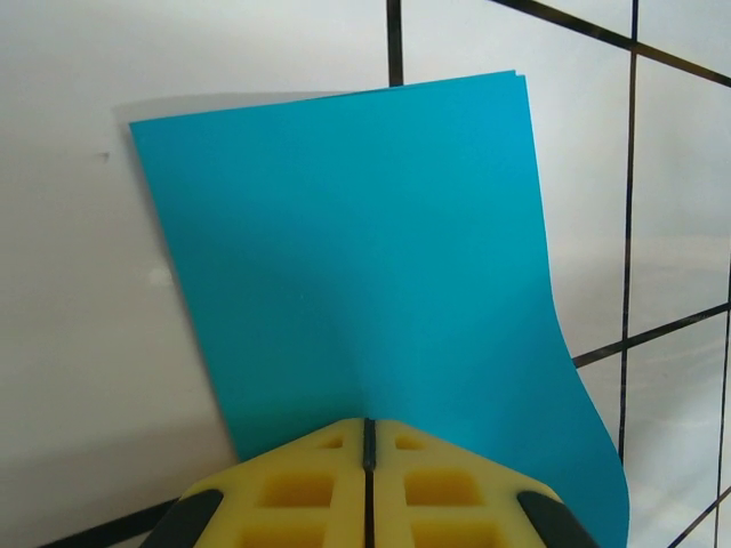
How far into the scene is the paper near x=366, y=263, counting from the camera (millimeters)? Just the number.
93
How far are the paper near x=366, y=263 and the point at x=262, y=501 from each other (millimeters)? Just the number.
48
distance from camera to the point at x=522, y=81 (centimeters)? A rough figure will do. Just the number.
12
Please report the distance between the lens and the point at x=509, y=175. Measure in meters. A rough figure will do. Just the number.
0.11
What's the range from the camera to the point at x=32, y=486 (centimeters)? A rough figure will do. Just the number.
6
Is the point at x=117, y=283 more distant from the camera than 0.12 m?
no
